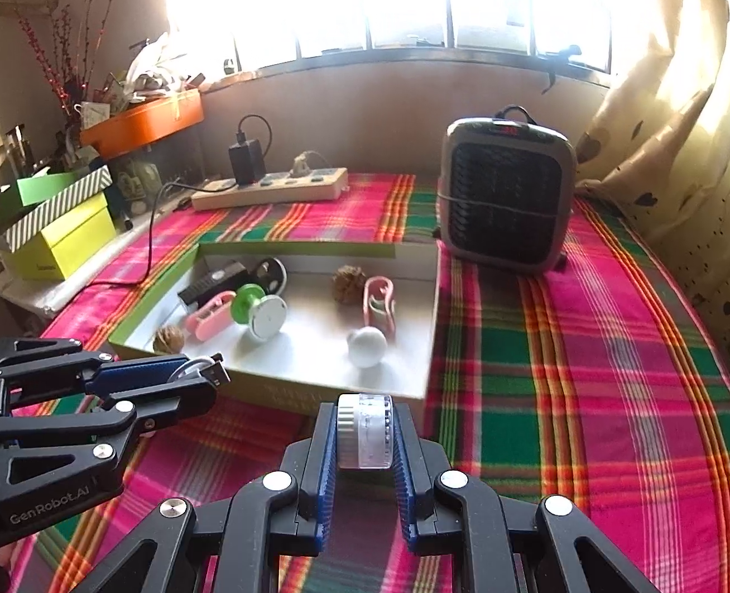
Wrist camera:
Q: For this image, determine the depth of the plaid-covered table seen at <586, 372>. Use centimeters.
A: About 20.1 centimeters.
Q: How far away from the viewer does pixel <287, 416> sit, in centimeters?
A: Estimated at 19.7 centimeters.
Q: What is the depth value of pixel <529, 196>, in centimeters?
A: Depth: 24.6 centimeters.
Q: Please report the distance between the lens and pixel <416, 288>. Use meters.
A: Depth: 0.282 meters.
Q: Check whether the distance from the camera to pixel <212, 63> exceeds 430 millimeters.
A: Yes.
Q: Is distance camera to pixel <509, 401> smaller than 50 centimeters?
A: Yes.
